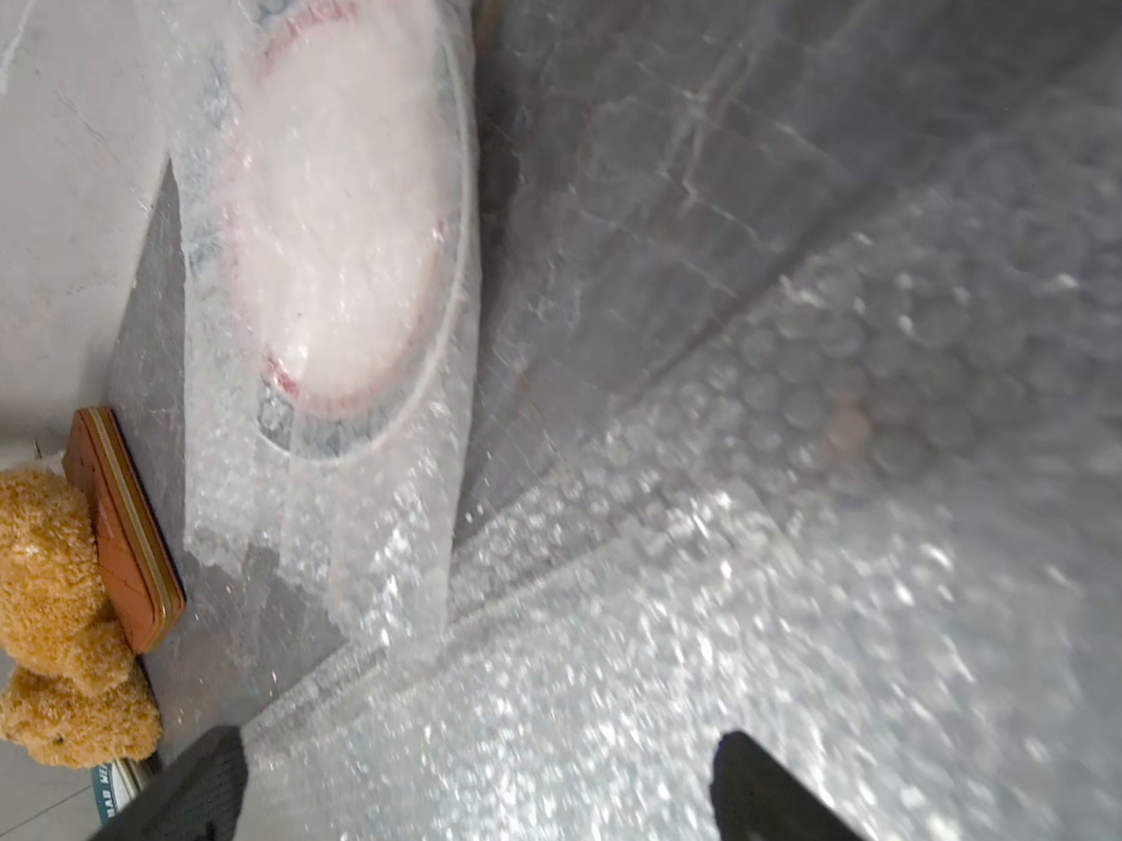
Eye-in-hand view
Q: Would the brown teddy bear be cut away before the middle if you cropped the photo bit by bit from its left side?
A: Yes.
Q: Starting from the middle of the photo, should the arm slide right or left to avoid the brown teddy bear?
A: Right.
